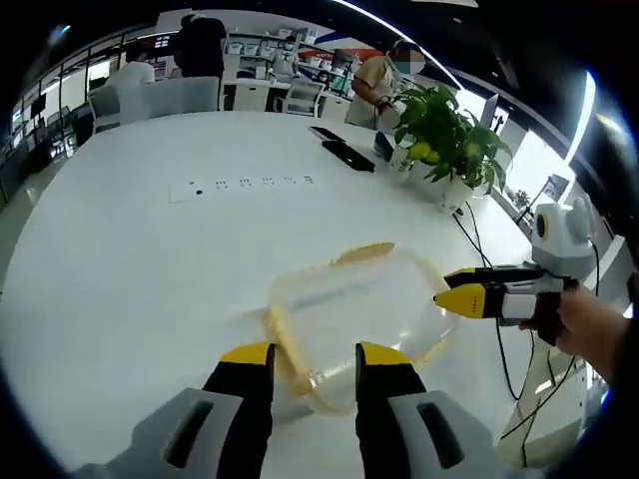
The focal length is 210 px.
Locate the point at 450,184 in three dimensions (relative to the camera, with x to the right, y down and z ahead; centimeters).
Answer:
(35.6, -16.8, 45.7)

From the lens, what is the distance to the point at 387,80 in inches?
38.52

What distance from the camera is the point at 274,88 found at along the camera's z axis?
6.985 feet

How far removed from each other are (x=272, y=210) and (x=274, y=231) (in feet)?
0.146

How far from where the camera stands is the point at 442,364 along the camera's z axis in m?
0.203

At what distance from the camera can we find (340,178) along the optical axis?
1.457ft

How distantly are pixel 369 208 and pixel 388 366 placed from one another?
1.129 feet

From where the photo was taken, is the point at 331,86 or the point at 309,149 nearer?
the point at 309,149

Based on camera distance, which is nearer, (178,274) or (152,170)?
(178,274)

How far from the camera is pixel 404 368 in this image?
0.254ft

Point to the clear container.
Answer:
[351, 319]

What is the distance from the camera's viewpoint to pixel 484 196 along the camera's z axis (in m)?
1.050

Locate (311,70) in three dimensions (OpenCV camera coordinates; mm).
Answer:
(-113, -3871, 3395)

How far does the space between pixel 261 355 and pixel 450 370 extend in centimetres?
25.5

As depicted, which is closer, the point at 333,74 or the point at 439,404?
the point at 439,404

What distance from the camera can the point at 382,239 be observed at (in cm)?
33.5

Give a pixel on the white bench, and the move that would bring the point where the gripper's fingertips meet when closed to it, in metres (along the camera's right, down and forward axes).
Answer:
[150, 259], offset (-0.191, -0.036, 0.066)

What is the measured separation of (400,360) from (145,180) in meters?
0.433

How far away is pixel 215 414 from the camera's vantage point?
44 mm
